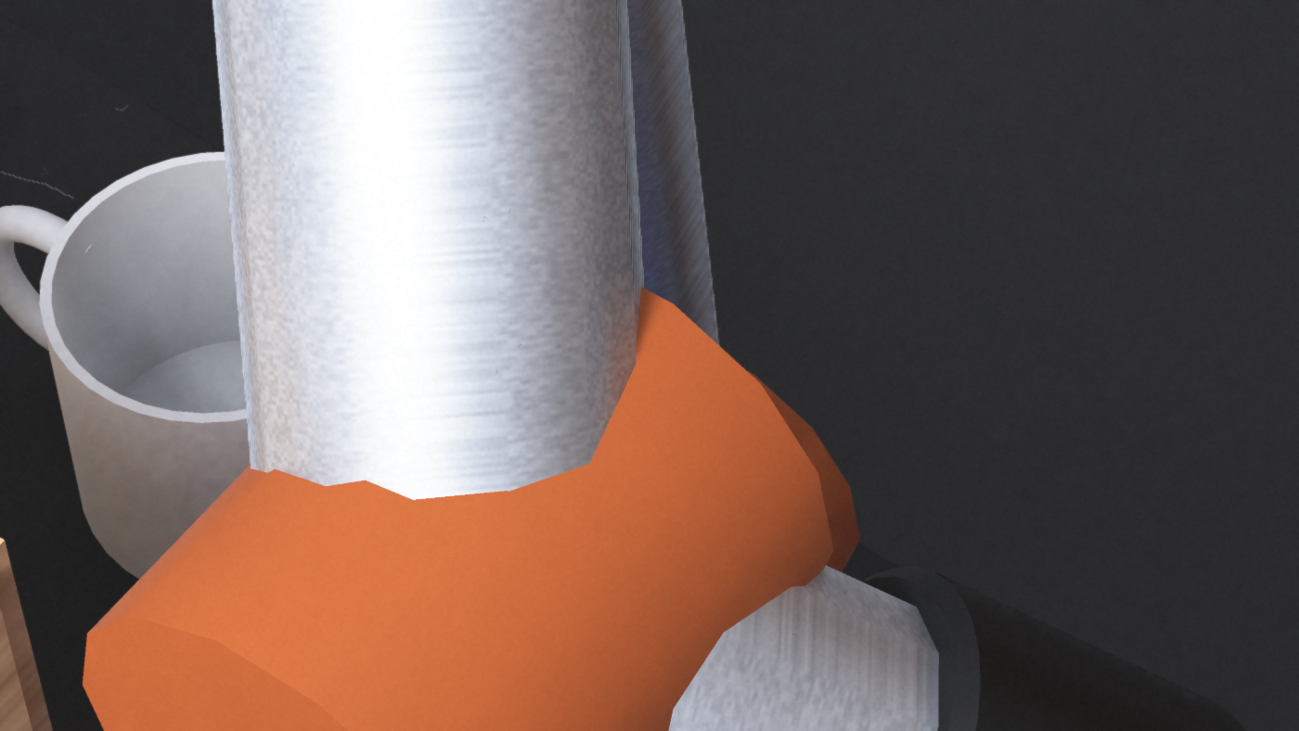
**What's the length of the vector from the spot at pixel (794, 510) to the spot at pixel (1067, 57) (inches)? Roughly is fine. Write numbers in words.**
Fifty-six inches

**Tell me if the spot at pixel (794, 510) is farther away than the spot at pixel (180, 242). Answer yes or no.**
No

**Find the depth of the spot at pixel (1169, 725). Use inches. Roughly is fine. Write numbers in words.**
Twenty inches

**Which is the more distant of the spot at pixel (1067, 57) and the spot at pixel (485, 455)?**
The spot at pixel (1067, 57)

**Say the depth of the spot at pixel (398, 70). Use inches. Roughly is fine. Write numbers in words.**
Eighteen inches

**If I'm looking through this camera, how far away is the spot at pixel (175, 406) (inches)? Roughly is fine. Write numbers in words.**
Thirty-four inches

